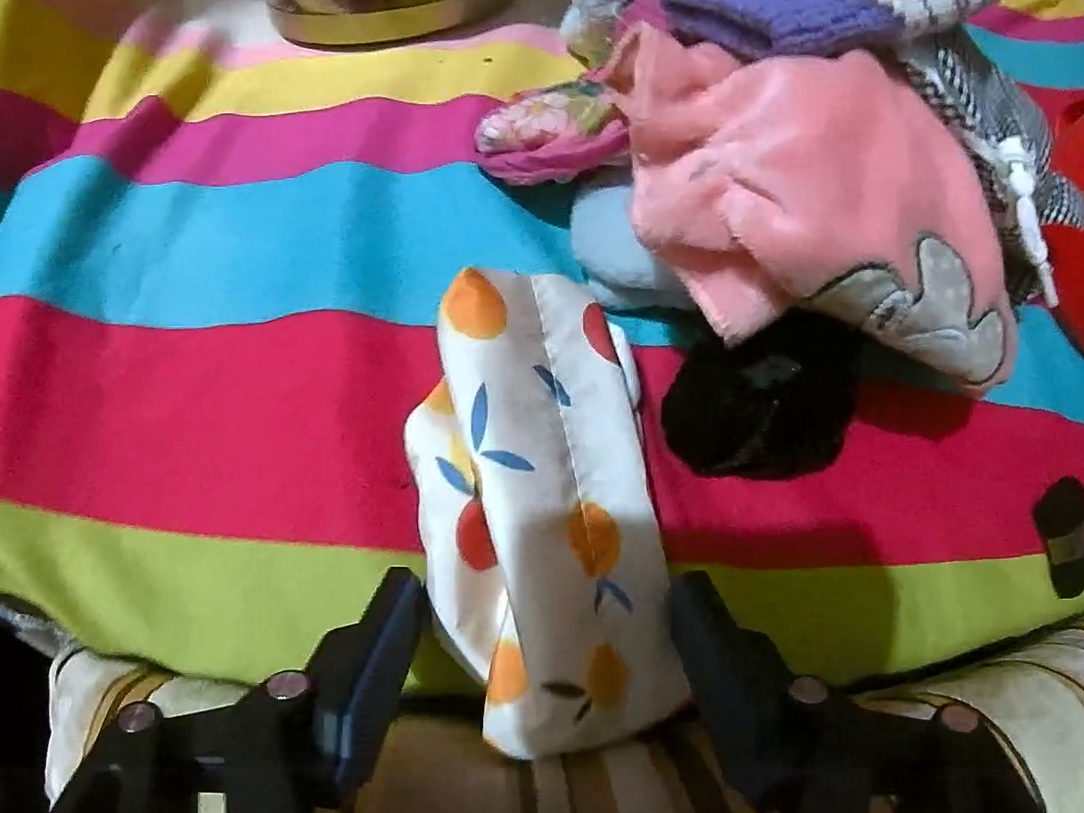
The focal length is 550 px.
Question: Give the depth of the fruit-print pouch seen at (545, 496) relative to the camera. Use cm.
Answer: Approximately 10.5 cm.

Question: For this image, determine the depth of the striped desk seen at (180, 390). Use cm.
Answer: I'd say 12.6 cm.

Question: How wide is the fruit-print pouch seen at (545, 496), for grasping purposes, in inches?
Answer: I'd say 1.9 in.

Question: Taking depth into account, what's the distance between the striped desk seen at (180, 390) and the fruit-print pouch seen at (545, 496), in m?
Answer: About 0.104 m apart.

